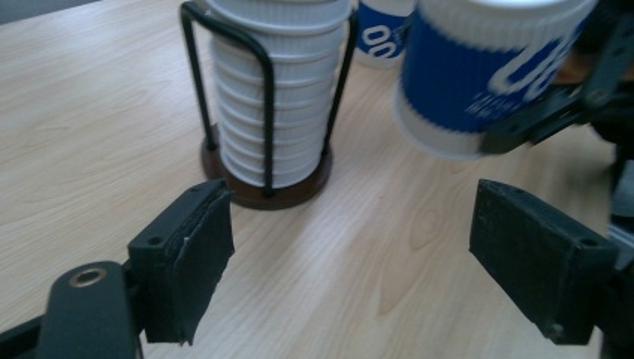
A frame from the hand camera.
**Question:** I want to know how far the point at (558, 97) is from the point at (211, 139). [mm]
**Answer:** 218 millimetres

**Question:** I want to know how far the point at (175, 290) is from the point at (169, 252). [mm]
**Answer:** 8 millimetres

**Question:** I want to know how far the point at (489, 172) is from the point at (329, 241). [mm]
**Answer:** 178 millimetres

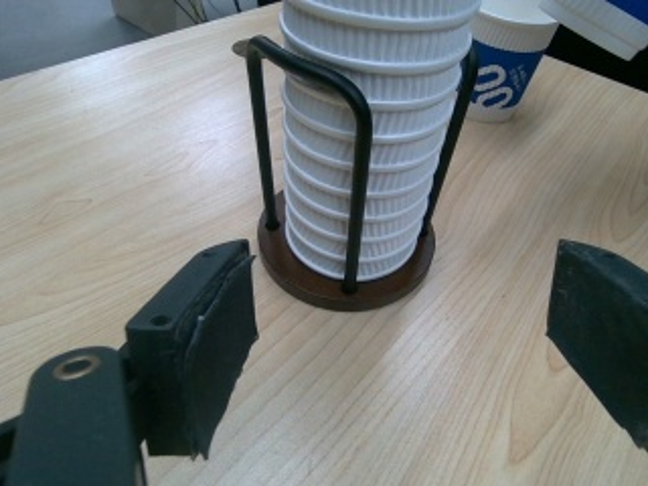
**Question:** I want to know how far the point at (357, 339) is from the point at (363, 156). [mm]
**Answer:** 102 millimetres

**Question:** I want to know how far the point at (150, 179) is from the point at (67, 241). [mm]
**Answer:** 68 millimetres

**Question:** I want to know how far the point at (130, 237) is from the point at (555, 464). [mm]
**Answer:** 256 millimetres

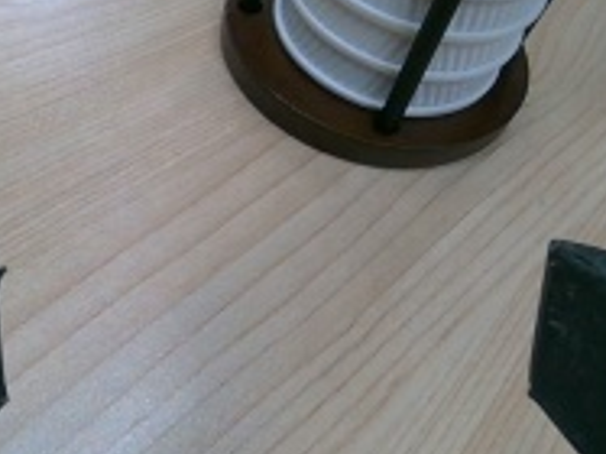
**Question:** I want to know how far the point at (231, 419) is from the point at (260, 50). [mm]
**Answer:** 121 millimetres

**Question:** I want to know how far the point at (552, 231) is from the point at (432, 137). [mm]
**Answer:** 48 millimetres

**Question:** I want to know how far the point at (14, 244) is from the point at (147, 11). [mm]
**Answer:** 106 millimetres

